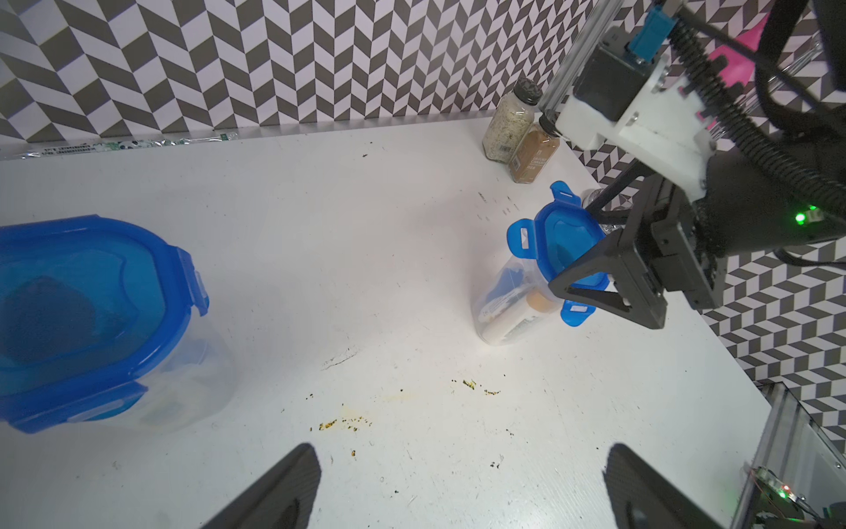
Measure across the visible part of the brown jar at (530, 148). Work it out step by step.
Real size ≈ 5.4 cm
Edge pixels: (521, 141), (547, 160)
Size in pixels = √((547 − 521)² + (160 − 141)²) = 32 px
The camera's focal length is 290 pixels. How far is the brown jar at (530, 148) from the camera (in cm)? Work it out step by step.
Depth = focal length × real size / size in pixels = 290 × 5.4 / 32 = 48.9 cm
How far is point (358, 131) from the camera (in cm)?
44.1
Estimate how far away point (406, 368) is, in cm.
31.4
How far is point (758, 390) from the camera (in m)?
0.578
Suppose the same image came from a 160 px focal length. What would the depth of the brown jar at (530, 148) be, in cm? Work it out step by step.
Depth = focal length × real size / size in pixels = 160 × 5.4 / 32 = 27.0 cm
